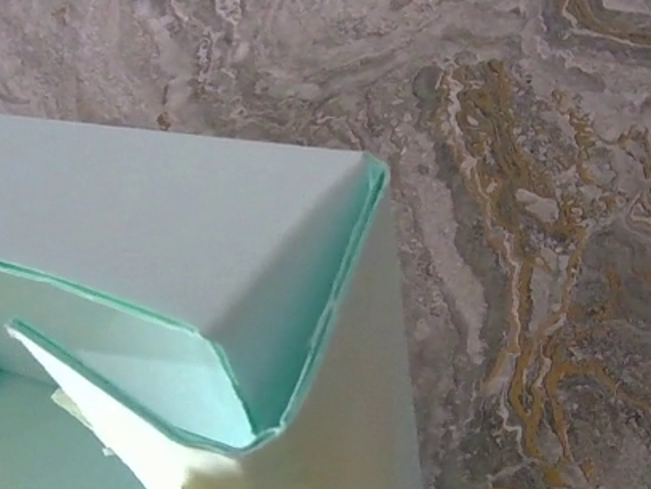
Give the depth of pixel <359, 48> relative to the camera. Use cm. approx. 25.8 cm
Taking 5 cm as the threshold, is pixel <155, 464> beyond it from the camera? yes
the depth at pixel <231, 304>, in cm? approx. 6.8 cm
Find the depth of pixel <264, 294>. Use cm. approx. 7.2 cm
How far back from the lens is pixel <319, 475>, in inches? approx. 3.2 in
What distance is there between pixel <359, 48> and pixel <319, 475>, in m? approx. 0.208 m
